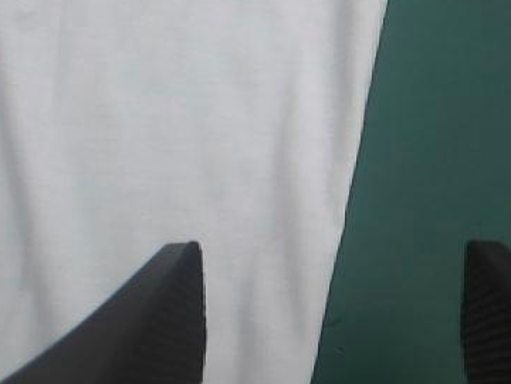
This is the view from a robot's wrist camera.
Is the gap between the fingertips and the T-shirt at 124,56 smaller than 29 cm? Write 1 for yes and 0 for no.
1

